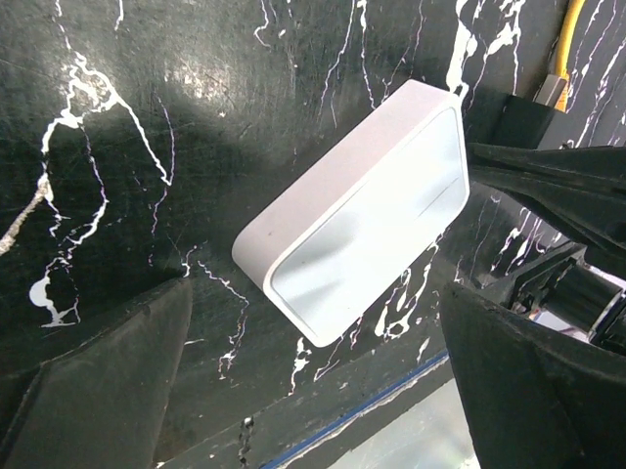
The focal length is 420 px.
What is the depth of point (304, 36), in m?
0.13
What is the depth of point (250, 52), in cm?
12.3
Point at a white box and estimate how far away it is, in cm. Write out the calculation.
Position in the image: (326, 248)
Endpoints: (272, 300), (461, 121)
Apparent size = √((461 − 272)² + (300 − 121)²) = 260 px
Actual size ≈ 10.1 cm
Distance = focal length × actual size / apparent size = 420 × 10.1 / 260 = 16.3 cm
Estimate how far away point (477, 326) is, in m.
0.11
